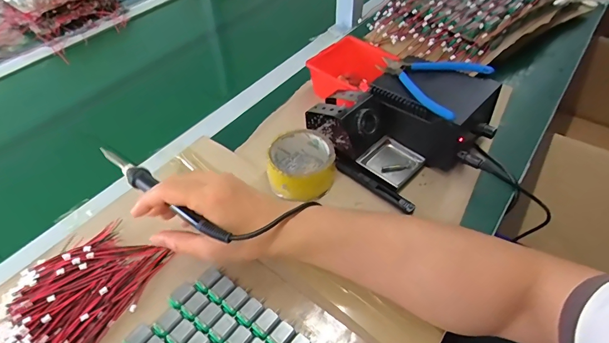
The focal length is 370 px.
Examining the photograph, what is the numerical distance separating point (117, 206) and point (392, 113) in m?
0.384

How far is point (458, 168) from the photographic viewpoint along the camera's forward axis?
1.597ft

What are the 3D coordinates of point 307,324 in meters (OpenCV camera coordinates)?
(0.003, 0.154, 0.371)

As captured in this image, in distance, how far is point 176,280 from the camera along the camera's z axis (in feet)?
1.310

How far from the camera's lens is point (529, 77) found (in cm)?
64.6

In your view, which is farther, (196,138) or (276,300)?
(196,138)

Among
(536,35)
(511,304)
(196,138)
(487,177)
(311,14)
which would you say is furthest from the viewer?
(311,14)

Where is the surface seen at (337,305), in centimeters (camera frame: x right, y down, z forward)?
(3.4, 14.0, 38.5)

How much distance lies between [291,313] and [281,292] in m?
0.026

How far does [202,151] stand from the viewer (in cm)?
53.9

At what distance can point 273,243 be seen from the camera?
361 millimetres

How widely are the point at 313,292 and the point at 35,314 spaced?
10.86 inches

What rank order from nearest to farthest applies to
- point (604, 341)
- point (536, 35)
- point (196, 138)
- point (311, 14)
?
point (604, 341) → point (196, 138) → point (536, 35) → point (311, 14)

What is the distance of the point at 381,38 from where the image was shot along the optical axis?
0.703 m

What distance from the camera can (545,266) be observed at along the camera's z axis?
329mm

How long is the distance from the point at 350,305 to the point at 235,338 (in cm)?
12.1

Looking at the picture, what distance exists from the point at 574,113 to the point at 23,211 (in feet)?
4.185

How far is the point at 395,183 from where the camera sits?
492 millimetres

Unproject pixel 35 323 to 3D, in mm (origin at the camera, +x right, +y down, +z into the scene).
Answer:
(-263, 148, 362)

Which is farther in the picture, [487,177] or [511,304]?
[487,177]

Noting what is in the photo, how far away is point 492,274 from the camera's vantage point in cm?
33.4

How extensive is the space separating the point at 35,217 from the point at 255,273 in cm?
31.3

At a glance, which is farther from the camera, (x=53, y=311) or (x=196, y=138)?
(x=196, y=138)
